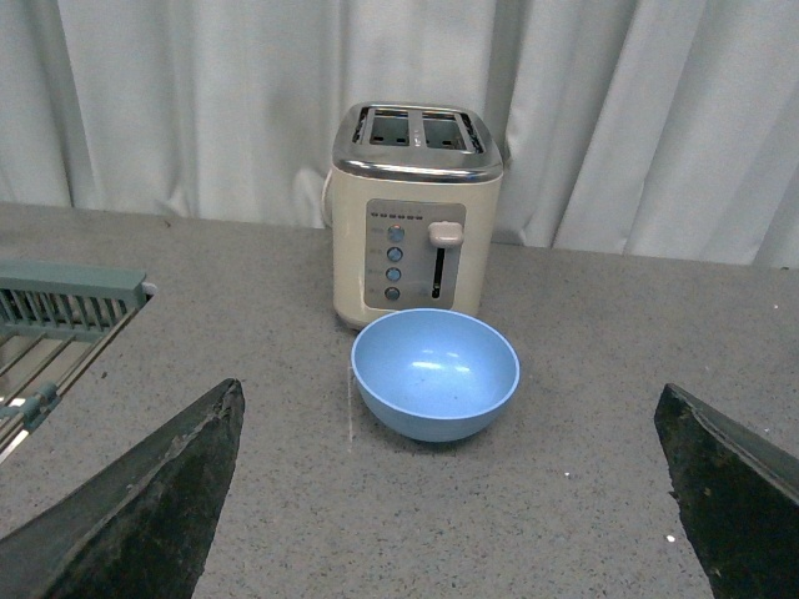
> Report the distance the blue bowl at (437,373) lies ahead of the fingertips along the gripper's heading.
Close to 0.289 m.
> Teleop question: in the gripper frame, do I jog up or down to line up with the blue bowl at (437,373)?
It's down.
